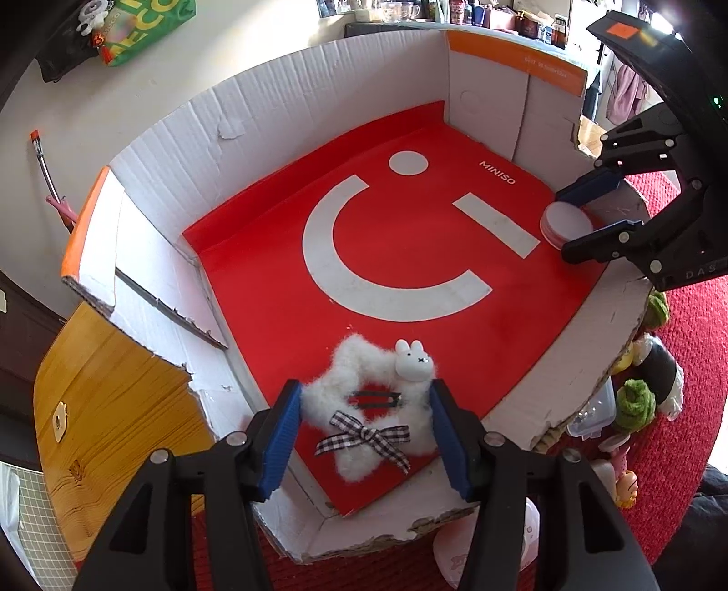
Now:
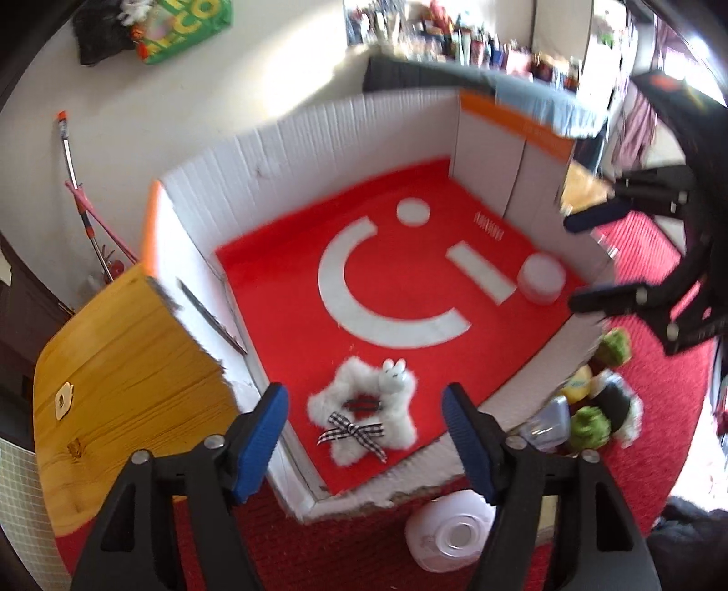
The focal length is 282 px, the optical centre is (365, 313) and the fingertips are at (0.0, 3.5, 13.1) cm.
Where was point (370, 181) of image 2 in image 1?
[354, 133]
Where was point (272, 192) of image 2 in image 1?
[238, 154]
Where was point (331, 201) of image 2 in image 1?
[311, 159]
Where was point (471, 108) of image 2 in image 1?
[461, 45]
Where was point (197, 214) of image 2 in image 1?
[153, 193]
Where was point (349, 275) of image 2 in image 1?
[339, 242]
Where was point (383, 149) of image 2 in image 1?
[365, 92]
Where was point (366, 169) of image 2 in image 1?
[348, 120]
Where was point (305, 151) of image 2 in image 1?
[272, 103]
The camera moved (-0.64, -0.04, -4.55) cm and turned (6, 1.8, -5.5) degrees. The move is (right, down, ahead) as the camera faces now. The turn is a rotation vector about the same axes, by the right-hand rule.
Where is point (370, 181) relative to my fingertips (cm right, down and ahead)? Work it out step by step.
Match in image 1: (354, 133)
Lens distortion: too large to triangulate
Estimated depth ~ 26.4 cm
Right of the camera ~ 0.5 cm
Down from the camera ~ -13.5 cm
From the fingertips = (right, down, depth) - fingertips = (0.5, -13.5, 26.4) - (0.0, 3.5, 13.1) = (0.5, -17.0, 13.3) cm
Between the fingers? no
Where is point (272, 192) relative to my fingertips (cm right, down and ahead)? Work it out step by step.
Match in image 1: (238, 154)
Lens distortion: too large to triangulate
Estimated depth ~ 22.1 cm
Right of the camera ~ -8.1 cm
Down from the camera ~ -10.7 cm
From the fingertips = (right, down, depth) - fingertips = (-8.1, -10.7, 22.1) - (0.0, 3.5, 13.1) = (-8.1, -14.2, 9.0) cm
Between the fingers? no
